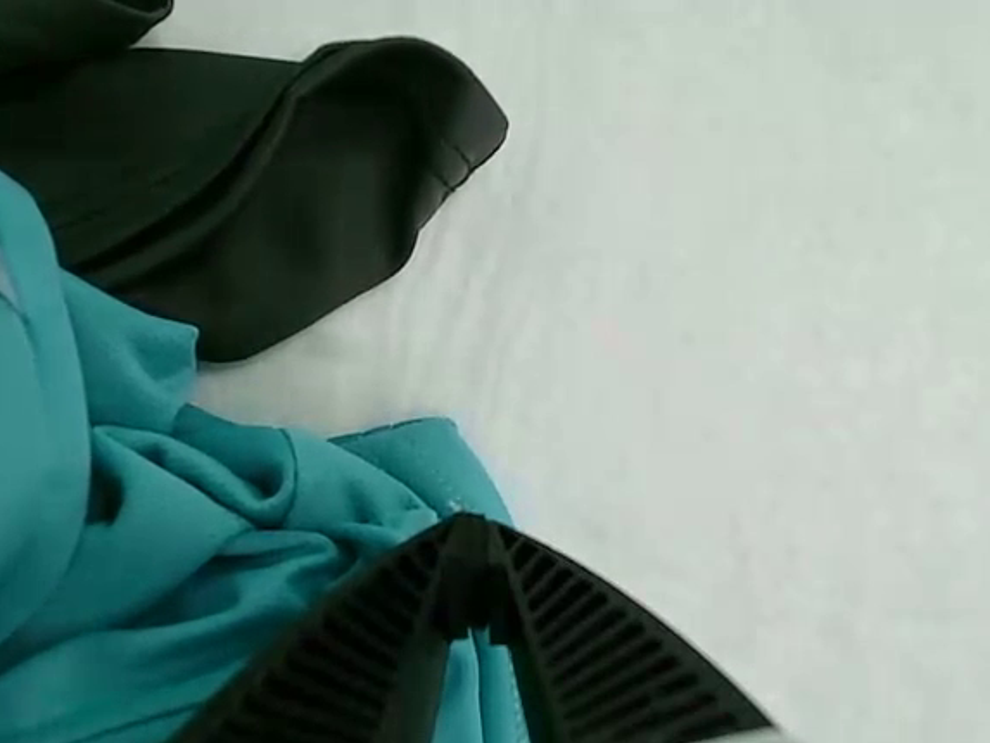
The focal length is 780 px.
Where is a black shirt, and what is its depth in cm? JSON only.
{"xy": [242, 173], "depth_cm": 15.2}
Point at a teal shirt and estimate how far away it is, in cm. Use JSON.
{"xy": [156, 553], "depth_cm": 12.6}
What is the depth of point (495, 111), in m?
0.160
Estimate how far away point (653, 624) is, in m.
0.099
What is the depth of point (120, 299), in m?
0.151
